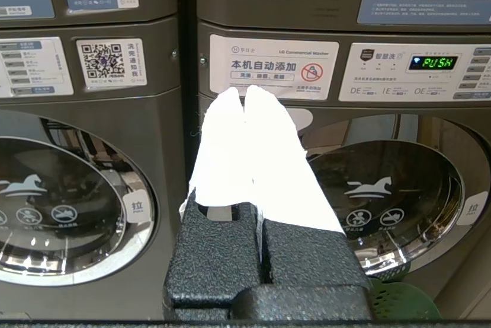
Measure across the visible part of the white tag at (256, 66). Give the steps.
Actual size: about 18.8 cm
Edge pixels: (209, 64), (332, 71)
Size in pixels = sqrt((332 - 209)^2 + (71 - 64)^2) = 123 px
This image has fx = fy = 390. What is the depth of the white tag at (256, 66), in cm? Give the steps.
Depth = focal length * actual size / size in pixels = 390 * 18.8 / 123 = 59.6 cm
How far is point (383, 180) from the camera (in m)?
0.760
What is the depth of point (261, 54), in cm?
57.8
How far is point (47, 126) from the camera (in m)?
0.676
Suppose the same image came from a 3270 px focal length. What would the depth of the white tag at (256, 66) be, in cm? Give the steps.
Depth = focal length * actual size / size in pixels = 3270 * 18.8 / 123 = 499.8 cm
